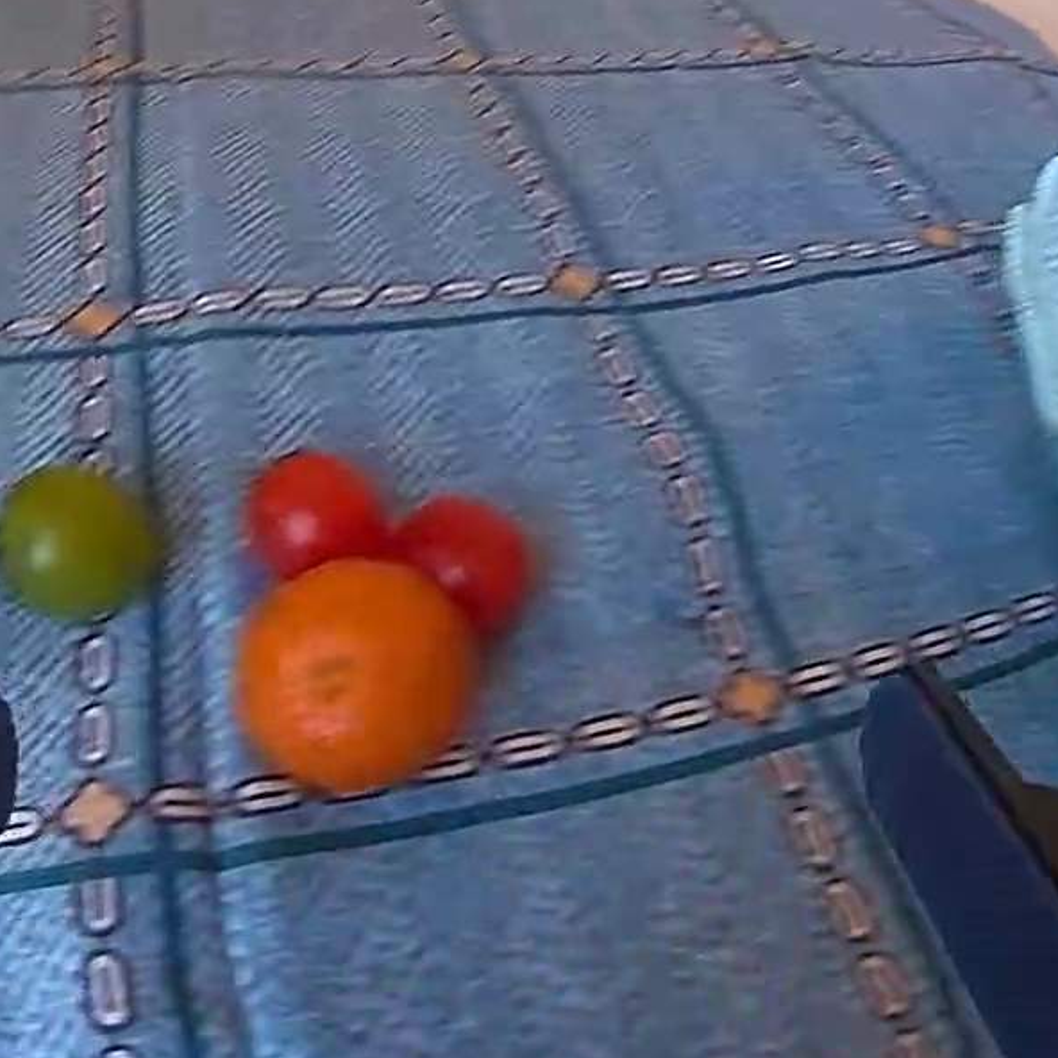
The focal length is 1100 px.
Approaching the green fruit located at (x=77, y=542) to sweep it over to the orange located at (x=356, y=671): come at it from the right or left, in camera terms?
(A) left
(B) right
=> (A) left
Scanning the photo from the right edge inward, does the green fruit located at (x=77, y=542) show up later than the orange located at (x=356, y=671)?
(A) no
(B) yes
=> (B) yes
